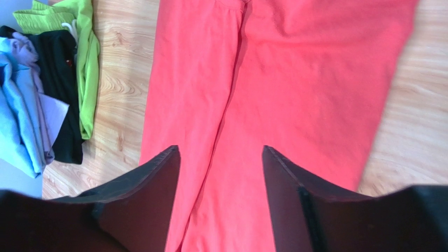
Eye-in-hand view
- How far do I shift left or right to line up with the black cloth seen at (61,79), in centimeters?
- It comes to 27.5 centimeters left.
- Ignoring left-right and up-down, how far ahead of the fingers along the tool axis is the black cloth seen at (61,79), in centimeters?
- About 22.2 centimeters, forward only.
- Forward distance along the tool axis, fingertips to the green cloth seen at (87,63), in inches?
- 10.3 inches.
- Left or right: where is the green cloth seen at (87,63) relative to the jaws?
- Left for the green cloth seen at (87,63).
